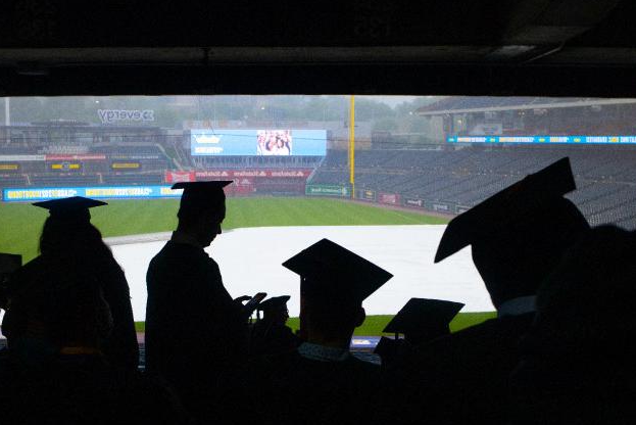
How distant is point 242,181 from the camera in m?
42.9

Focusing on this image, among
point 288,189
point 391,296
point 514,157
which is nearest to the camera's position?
point 391,296

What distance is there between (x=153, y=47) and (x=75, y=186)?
1441 inches

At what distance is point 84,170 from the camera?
1530 inches

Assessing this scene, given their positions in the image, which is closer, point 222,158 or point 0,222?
point 0,222

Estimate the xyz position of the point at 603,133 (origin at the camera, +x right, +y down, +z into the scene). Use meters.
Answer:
(14.03, -3.88, 31.16)

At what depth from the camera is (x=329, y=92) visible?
15.4 feet

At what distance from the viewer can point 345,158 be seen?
45.1 meters

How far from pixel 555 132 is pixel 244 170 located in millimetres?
20081

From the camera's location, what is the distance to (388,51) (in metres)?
4.14

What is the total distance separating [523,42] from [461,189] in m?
34.8

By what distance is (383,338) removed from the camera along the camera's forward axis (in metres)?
3.54

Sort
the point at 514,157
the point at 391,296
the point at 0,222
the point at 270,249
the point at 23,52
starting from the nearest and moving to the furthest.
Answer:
the point at 23,52, the point at 391,296, the point at 270,249, the point at 0,222, the point at 514,157

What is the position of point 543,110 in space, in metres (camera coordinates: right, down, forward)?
(12.19, -5.49, 34.28)

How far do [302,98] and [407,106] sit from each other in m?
8.52

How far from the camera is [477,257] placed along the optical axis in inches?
55.1

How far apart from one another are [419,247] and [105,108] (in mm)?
26275

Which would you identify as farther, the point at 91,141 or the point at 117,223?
the point at 91,141

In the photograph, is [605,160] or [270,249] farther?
[605,160]

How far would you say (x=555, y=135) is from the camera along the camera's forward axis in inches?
1301

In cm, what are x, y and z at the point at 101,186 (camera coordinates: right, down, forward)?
(-1289, -155, 3752)

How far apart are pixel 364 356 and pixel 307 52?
3739 millimetres

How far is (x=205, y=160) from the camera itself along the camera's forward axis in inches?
1682
